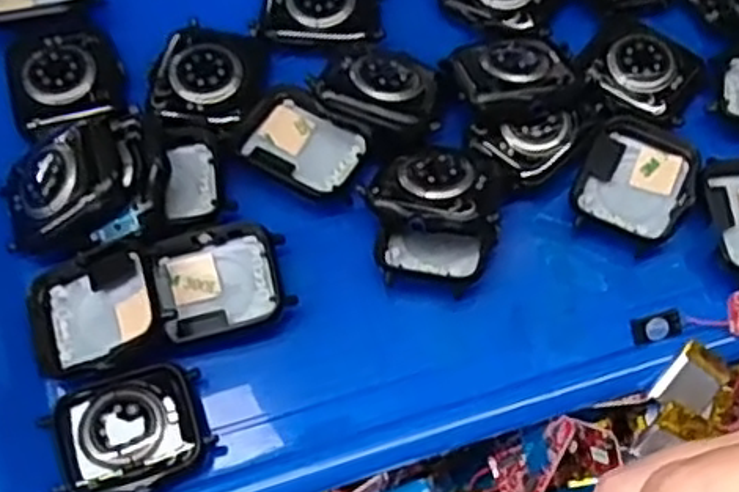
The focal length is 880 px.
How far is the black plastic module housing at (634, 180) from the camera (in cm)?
30.2
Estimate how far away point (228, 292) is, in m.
0.269
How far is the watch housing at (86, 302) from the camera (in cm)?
26.7
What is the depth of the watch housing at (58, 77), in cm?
30.1
